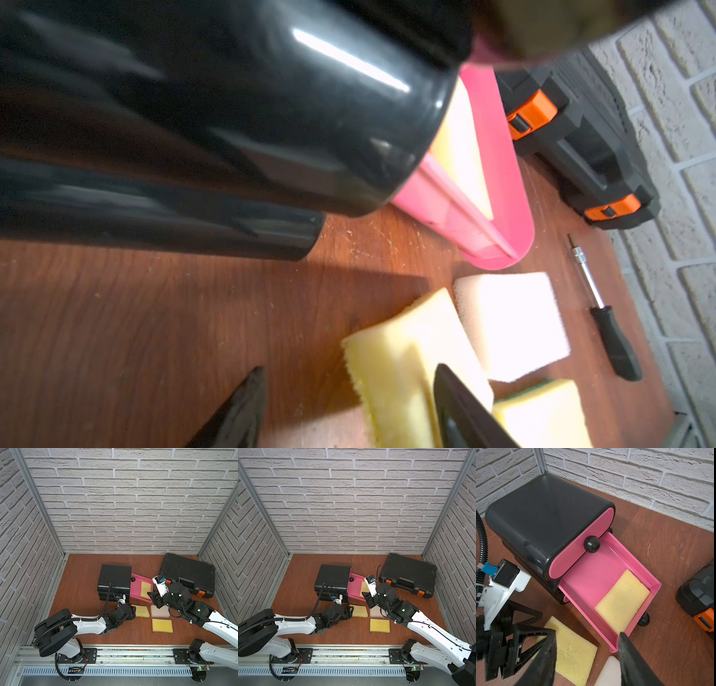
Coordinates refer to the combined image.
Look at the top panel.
**How far should the hand move laterally to line up with the screwdriver seen at (603,317) (inches)?**
12.6 inches right or so.

**How far does the hand need to go straight ahead to be even with the screwdriver seen at (603,317) (inches)?**
Approximately 6.9 inches.

